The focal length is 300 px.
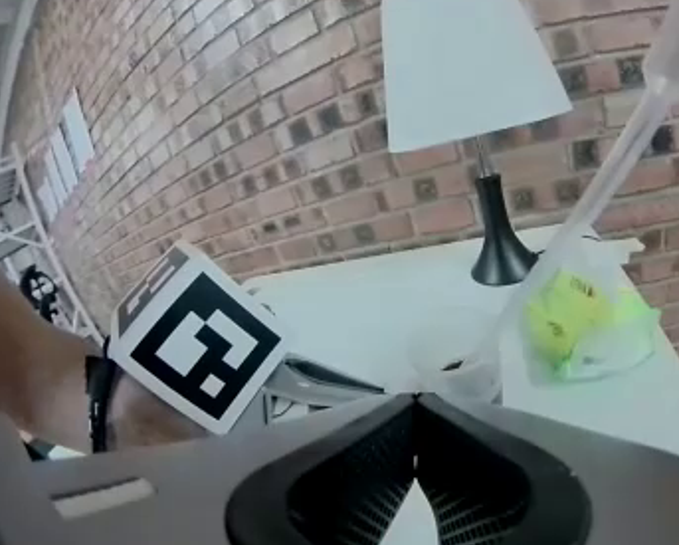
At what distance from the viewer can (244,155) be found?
662mm

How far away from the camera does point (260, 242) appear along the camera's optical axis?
0.77 meters

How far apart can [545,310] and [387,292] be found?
0.24 metres

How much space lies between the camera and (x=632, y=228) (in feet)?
1.15

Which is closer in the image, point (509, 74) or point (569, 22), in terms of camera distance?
point (509, 74)

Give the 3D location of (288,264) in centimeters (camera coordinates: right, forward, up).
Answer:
(-12.8, 75.6, 1.9)

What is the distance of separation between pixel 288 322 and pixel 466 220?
356 mm

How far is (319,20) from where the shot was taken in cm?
44.3

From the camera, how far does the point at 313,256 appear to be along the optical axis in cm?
70.6

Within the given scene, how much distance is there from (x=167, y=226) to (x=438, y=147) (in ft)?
2.85

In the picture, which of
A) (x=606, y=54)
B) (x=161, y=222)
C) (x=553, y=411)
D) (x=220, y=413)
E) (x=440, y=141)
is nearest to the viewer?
(x=220, y=413)

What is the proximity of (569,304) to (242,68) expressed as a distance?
70.9 cm

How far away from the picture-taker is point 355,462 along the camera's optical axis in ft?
0.24

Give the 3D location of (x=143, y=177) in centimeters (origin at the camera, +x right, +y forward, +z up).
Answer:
(-63.6, 88.9, 28.4)

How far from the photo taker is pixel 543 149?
0.38m

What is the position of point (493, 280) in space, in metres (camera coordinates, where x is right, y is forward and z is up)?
(0.195, 0.346, -0.013)

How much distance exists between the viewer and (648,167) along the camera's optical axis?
0.30m

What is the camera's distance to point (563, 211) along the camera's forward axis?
0.41 metres

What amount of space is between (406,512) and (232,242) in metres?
0.76

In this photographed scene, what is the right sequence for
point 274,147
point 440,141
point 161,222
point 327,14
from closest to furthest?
1. point 440,141
2. point 327,14
3. point 274,147
4. point 161,222

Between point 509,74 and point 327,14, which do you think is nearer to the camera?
point 509,74

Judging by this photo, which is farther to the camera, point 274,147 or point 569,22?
point 274,147

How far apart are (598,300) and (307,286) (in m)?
0.50
